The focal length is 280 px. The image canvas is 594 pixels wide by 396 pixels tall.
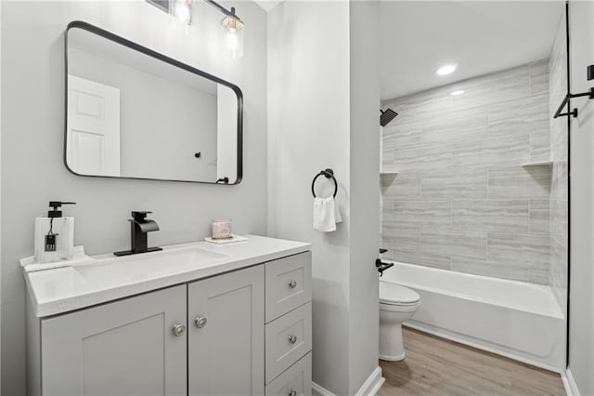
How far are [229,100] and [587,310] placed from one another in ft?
7.52

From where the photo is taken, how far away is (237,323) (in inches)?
41.2

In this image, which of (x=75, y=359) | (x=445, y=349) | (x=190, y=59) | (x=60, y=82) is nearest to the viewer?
(x=75, y=359)

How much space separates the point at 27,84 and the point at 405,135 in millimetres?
3387

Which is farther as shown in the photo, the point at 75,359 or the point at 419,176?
the point at 419,176

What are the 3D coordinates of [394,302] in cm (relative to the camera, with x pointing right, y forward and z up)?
(72, 206, -77)

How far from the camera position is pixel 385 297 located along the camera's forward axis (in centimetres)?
216

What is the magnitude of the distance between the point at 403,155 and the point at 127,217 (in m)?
3.10

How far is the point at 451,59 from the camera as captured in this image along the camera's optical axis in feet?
8.50

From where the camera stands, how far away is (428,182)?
3.24m

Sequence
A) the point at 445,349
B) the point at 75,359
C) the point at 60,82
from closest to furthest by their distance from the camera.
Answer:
the point at 75,359
the point at 60,82
the point at 445,349

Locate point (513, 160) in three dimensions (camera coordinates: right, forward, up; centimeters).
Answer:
(212, 273, 37)

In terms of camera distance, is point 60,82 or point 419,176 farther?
point 419,176

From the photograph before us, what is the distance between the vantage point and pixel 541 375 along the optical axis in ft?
6.44

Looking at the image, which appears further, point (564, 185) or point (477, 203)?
point (477, 203)

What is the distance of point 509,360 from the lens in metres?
2.15

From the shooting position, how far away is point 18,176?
996 millimetres

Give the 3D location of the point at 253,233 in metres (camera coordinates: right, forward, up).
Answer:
(-0.29, 1.85, -0.24)

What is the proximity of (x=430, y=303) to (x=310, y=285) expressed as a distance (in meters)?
1.70

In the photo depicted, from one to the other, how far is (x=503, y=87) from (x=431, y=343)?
2.54 metres

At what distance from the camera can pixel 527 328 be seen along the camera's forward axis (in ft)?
6.95

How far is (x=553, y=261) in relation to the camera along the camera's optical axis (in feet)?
7.79

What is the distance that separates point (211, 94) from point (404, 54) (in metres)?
1.85
